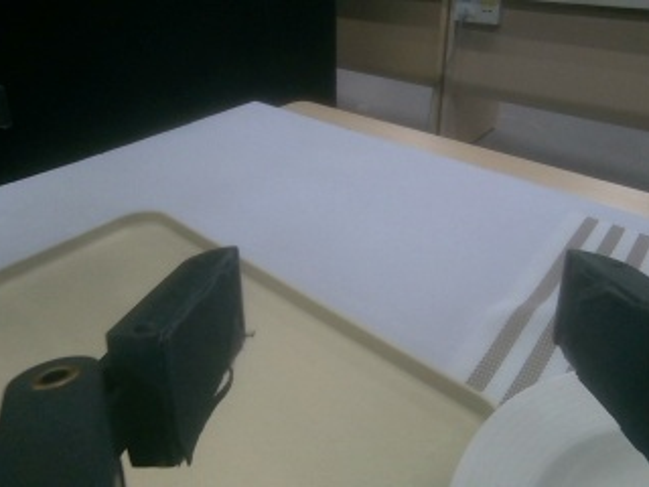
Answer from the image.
[INFO] the tray @ (51, 305) depth from viewpoint: 33.7 centimetres
[INFO] point (508, 130) depth from viewpoint: 223.9 centimetres
[INFO] point (392, 67) depth from viewpoint: 186.3 centimetres
[INFO] point (449, 414) depth from viewpoint: 23.9 centimetres
[INFO] point (124, 333) depth from viewpoint: 6.6 centimetres
[INFO] point (577, 220) depth from viewpoint: 38.8 centimetres
